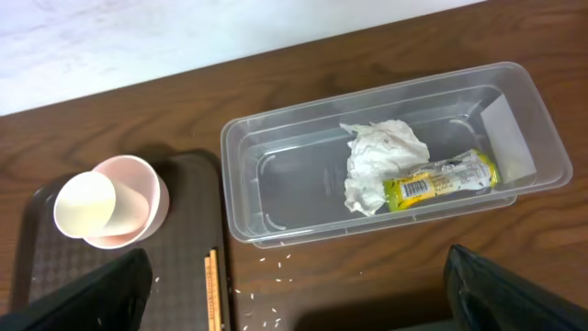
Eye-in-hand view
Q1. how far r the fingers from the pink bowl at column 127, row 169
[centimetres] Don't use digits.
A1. Thirty-eight centimetres

